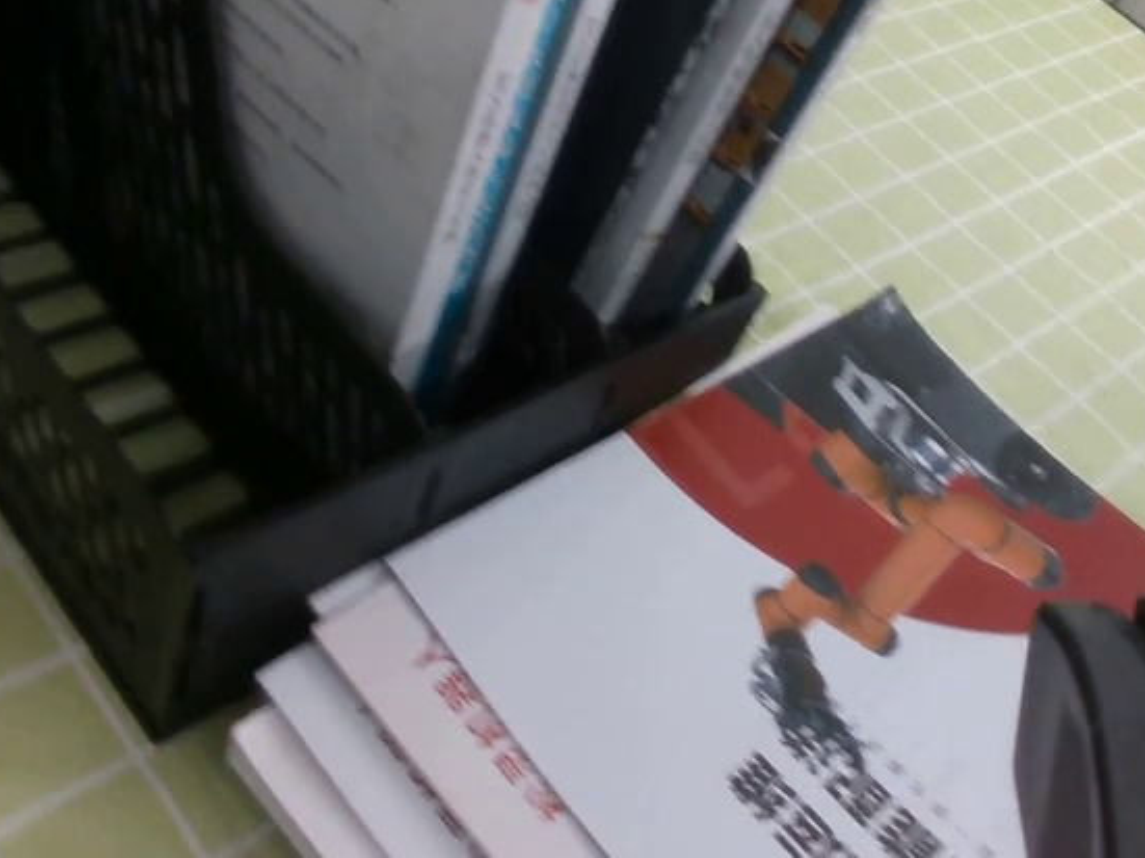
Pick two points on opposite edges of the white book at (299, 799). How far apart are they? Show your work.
Actual size ~ 2.0 cm
Edge pixels: (272, 820), (327, 779)
Size in pixels = sqrt((327 - 272)**2 + (820 - 779)**2) = 69 px
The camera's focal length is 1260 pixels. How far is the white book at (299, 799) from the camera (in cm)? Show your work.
Distance = focal length * actual size / size in pixels = 1260 * 2.0 / 69 = 36.5 cm
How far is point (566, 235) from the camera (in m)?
0.469
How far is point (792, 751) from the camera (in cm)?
41.1
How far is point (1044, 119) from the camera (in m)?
0.857
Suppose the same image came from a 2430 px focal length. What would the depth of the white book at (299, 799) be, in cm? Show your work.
Distance = focal length * actual size / size in pixels = 2430 * 2.0 / 69 = 70.4 cm
